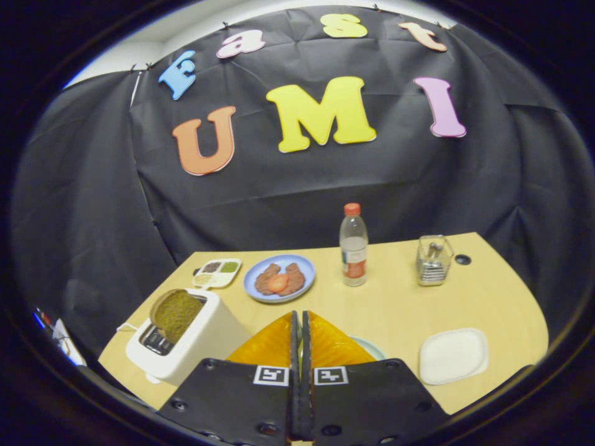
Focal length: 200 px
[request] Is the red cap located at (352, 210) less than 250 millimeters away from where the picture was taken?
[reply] No
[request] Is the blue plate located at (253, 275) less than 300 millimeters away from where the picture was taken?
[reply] No
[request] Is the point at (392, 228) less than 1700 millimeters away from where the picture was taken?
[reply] Yes
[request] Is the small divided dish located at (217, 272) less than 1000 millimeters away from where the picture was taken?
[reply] Yes
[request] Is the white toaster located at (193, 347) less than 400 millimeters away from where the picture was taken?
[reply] Yes
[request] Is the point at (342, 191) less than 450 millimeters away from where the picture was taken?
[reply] No
